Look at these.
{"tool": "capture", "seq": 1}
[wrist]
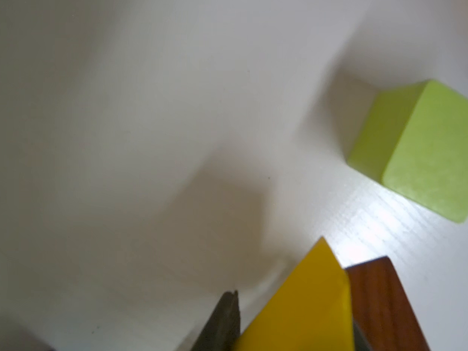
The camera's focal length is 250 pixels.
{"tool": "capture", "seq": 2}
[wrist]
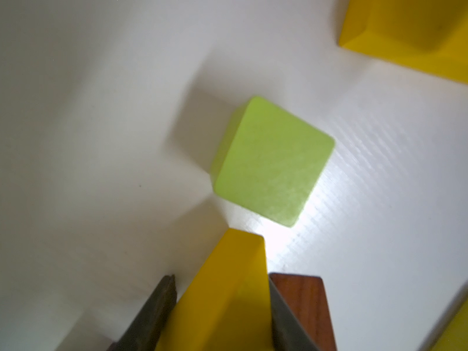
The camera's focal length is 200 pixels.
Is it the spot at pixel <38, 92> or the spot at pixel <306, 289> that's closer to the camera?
the spot at pixel <38, 92>
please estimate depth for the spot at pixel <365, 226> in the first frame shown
95 mm
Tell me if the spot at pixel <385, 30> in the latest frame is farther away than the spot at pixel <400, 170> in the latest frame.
no
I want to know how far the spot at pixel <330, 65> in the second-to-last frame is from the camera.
83 mm
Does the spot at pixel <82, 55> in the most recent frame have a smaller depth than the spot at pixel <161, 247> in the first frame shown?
yes
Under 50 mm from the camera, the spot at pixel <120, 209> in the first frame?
no
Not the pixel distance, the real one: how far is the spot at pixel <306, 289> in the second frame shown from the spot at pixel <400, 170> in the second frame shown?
70 mm
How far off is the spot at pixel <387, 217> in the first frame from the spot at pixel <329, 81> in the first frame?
56 mm
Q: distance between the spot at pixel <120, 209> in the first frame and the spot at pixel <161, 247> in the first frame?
20 mm
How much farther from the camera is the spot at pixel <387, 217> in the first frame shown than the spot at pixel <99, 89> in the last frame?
22 mm
